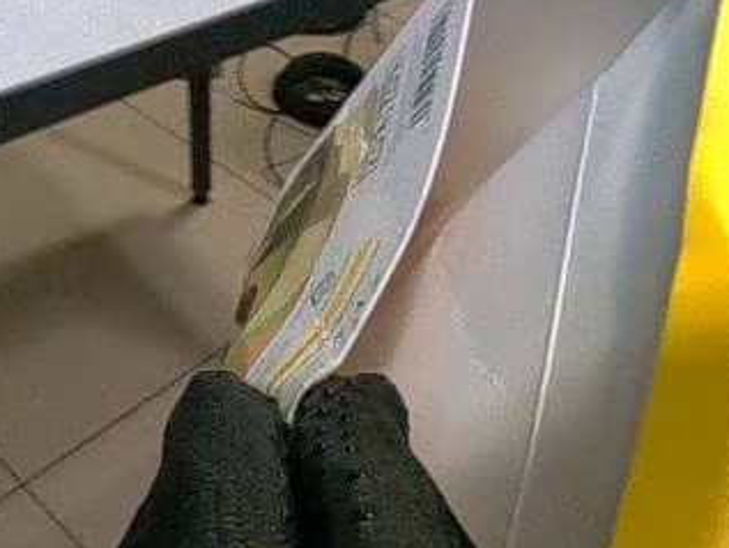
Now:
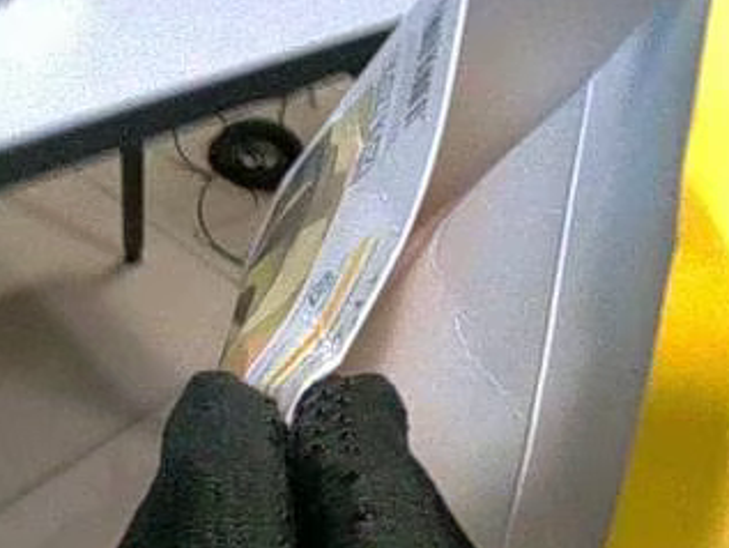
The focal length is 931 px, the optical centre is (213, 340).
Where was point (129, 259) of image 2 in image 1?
[198, 199]
